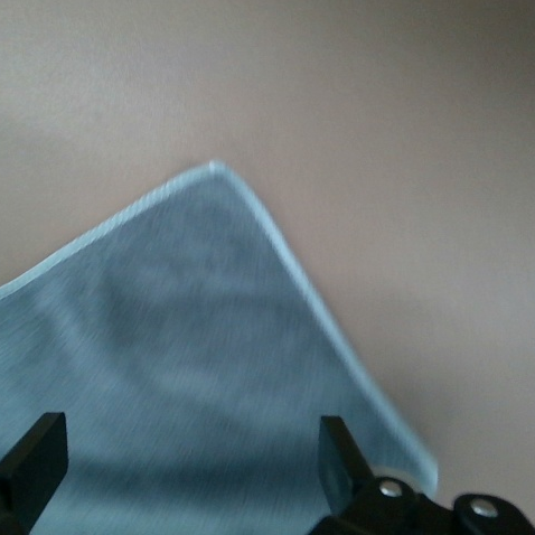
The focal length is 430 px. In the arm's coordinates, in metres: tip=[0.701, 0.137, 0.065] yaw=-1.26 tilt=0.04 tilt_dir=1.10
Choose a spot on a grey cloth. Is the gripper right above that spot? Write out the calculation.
Grey cloth: pixel (189, 350)
Going straight down, the gripper lands at: (208, 369)
Offset right in the picture ≈ -0.009 m
Offset up in the picture ≈ 0.010 m
Picture right, in the arm's axes = (cos(yaw), sin(yaw)) = (cos(-1.26), sin(-1.26)) = (0.306, -0.952)
Picture up, in the arm's axes = (-sin(yaw), cos(yaw)) = (0.952, 0.306)
Move = offset right * picture right + offset up * picture up = -0.009 * (0.306, -0.952) + 0.010 * (0.952, 0.306) = (0.007, 0.012) m
Target = tip + move = (0.701, 0.137) + (0.007, 0.012) = (0.708, 0.149) m
Distance to move = sqrt(0.007^2 + 0.012^2) = 0.014 m
Lined up (within 0.02 m)? 0.014 < 0.02, so yes
